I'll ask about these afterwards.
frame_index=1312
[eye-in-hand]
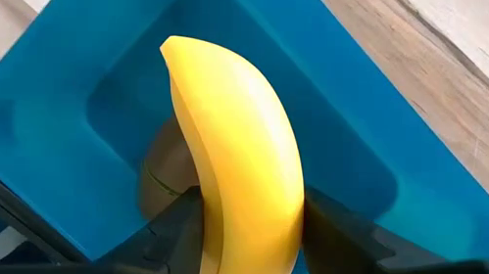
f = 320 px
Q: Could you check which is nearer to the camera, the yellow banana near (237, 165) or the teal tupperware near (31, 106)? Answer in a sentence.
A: The yellow banana sits closer.
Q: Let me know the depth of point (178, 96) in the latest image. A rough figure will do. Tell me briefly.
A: Estimated at 0.09 metres.
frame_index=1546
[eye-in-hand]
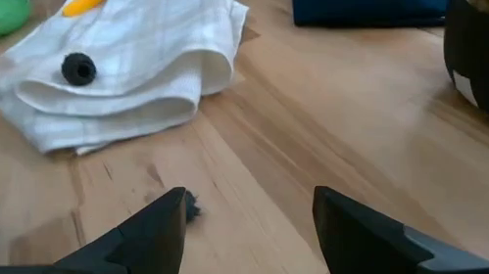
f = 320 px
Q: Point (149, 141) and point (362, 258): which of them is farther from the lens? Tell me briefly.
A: point (149, 141)
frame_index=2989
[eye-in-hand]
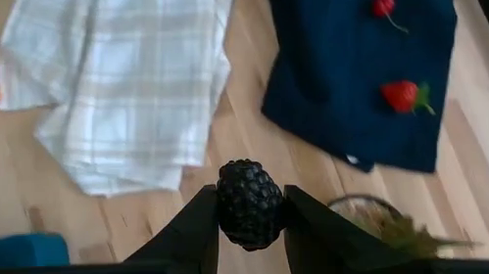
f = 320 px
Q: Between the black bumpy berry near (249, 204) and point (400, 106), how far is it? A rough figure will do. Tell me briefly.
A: Roughly 0.31 metres.
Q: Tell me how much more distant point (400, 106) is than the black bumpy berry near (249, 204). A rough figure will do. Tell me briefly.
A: Around 0.26 metres deeper.
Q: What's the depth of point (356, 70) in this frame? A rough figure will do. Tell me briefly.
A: Depth: 0.37 metres.
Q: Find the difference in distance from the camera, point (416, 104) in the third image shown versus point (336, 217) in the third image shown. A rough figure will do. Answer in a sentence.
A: Depth difference is 0.27 metres.
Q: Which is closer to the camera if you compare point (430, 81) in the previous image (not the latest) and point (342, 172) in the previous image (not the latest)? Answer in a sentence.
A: Point (342, 172) in the previous image (not the latest) is the nearer one.
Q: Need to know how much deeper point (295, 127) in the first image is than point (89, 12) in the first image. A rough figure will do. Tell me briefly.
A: 0.05 metres.
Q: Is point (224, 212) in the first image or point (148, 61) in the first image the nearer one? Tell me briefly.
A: point (224, 212) in the first image
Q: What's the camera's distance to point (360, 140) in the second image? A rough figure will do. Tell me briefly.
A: 0.18 metres or so.
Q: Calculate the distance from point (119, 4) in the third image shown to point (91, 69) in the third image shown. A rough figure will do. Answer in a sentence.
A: I get 0.09 metres.
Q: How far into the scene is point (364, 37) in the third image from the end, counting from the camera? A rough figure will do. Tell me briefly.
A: Approximately 0.17 metres.
